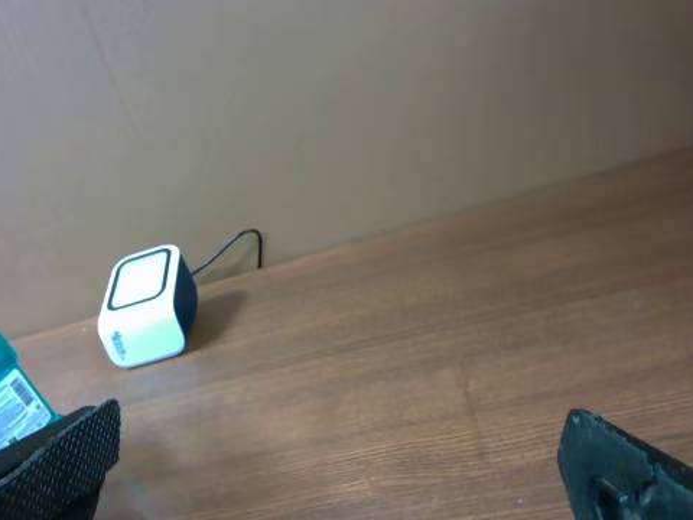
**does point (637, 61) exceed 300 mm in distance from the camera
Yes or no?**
yes

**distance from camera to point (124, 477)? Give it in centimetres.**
36.8 cm

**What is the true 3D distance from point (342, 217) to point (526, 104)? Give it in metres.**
0.266 m

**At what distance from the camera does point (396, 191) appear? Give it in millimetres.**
616 mm

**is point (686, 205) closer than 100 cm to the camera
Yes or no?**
yes

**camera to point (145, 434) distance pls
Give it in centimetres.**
40.7 cm

